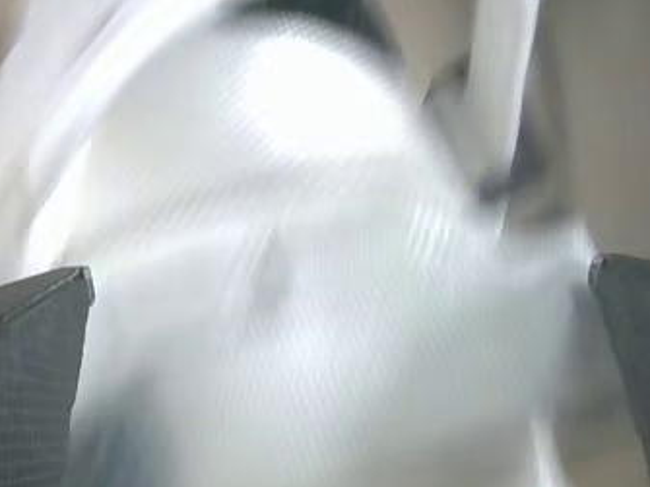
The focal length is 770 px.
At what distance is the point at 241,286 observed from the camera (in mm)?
105

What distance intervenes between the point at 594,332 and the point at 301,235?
40 mm

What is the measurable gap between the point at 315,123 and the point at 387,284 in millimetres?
28

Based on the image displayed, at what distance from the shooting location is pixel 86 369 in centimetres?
10.1

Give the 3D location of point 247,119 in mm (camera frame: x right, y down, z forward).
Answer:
(-12, -18, 114)

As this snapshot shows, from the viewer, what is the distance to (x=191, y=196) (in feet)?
0.356

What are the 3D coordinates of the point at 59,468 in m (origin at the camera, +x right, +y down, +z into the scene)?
(-0.030, 0.025, 0.084)

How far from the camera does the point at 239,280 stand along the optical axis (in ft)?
0.344

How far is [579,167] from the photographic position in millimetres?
209

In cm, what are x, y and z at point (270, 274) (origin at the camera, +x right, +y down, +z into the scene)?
(-0.7, 0.4, 10.5)

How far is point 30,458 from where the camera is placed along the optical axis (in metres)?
0.076

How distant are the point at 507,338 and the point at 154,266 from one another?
0.048 m

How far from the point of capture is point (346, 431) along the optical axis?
0.334 ft

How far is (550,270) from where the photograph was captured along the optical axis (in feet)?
0.344

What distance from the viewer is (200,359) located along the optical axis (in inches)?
4.07
